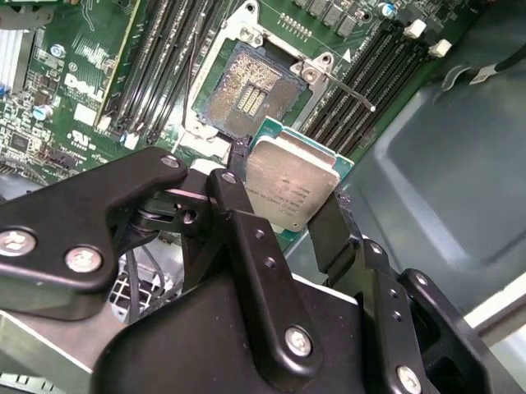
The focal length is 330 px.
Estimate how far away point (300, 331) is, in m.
0.064
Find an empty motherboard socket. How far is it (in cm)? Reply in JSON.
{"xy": [242, 94], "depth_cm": 21.4}
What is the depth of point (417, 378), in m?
0.069
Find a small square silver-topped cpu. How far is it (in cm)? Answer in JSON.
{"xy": [297, 190], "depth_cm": 15.0}
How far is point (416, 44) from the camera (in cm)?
19.0
